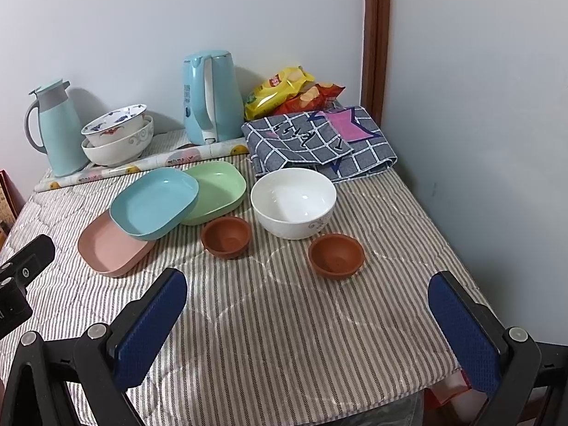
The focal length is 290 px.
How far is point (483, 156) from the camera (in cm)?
43.2
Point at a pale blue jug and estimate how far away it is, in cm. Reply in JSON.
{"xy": [213, 103], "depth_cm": 54.8}
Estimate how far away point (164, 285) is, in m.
0.085
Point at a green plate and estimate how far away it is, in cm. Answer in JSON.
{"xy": [221, 182], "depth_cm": 50.5}
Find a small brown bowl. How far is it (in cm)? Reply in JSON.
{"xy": [337, 255], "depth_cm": 36.9}
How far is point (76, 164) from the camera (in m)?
0.540
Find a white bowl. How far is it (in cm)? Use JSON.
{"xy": [293, 201], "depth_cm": 44.0}
